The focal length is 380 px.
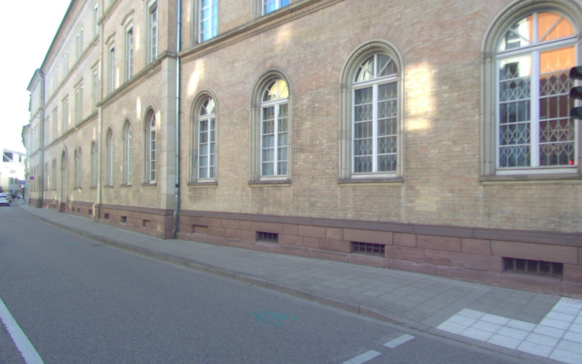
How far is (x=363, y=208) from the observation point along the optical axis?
793 cm

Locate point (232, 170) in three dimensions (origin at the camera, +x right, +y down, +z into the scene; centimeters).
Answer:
(-166, -31, 1088)

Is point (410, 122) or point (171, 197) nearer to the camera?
point (410, 122)

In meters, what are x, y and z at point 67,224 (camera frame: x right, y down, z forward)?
(-11.20, 2.08, 19.67)

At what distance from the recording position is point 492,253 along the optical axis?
6.09m

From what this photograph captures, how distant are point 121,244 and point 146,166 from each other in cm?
366

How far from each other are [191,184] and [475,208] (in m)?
8.56

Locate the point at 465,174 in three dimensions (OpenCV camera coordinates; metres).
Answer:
(3.06, -0.13, 6.55)

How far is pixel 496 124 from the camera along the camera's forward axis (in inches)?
249

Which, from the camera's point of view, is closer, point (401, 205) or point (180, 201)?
point (401, 205)

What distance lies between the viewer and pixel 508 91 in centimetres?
650

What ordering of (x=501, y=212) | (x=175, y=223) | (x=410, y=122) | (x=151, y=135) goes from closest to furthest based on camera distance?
(x=501, y=212) → (x=410, y=122) → (x=175, y=223) → (x=151, y=135)

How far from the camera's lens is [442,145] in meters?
6.82

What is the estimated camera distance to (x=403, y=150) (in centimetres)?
732

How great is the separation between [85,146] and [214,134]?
1592cm

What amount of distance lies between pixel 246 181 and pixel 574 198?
24.1ft

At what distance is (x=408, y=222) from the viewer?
726 cm

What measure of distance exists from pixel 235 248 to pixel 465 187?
20.0 ft

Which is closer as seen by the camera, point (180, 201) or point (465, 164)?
point (465, 164)

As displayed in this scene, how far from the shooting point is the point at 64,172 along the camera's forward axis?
31800 millimetres

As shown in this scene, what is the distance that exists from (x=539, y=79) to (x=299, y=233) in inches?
220

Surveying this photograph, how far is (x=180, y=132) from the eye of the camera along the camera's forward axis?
41.7ft

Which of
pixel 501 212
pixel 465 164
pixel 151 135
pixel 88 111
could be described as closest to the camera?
pixel 501 212
